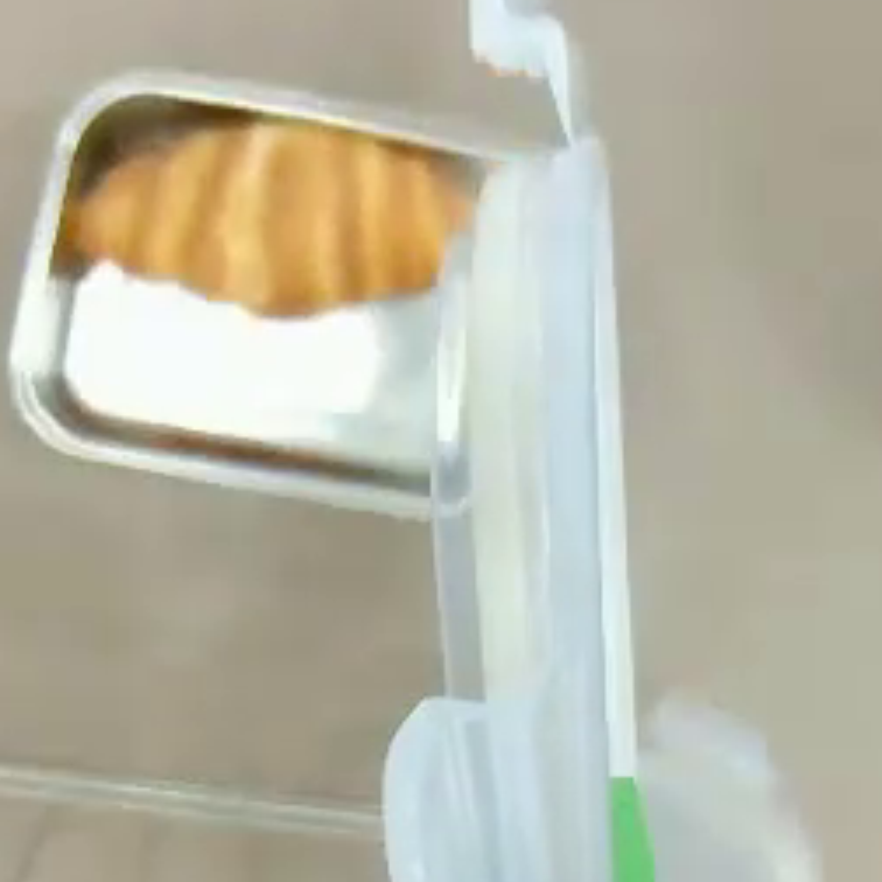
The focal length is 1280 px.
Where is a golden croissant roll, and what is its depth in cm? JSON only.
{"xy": [274, 218], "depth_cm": 40.4}
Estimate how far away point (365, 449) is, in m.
0.480
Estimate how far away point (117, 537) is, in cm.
46.3
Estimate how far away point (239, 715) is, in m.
0.483
